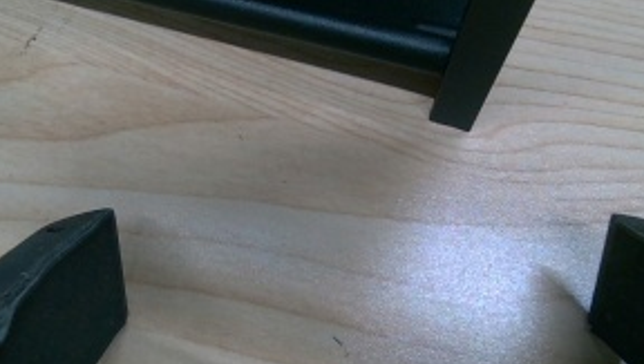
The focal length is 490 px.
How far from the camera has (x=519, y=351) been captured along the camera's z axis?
0.114m

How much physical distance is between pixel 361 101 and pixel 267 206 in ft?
0.138

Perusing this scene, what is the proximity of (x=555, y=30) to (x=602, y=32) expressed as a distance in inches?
0.57

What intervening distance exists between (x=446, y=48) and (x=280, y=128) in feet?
0.161

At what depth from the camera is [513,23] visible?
0.105 meters

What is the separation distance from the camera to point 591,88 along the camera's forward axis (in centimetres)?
14.4

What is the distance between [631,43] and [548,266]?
0.262 feet

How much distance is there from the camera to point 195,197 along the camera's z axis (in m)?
0.130

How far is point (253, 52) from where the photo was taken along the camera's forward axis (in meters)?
0.150

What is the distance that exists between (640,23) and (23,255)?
0.177 metres

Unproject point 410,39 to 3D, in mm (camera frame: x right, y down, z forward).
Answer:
(22, -36, 125)

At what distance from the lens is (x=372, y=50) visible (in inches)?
5.03

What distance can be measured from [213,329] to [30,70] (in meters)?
0.100

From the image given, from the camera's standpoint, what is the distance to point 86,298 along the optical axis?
7.7 cm

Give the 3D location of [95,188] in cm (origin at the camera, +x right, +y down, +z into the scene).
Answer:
(-6.2, 0.2, 13.1)

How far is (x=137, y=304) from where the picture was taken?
0.118 meters

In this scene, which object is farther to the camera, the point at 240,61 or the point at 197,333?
the point at 240,61

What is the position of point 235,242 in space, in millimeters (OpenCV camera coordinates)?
(-22, 16, 124)

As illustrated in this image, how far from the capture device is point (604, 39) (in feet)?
0.497

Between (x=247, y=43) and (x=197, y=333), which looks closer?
(x=197, y=333)

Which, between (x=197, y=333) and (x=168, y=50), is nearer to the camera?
(x=197, y=333)
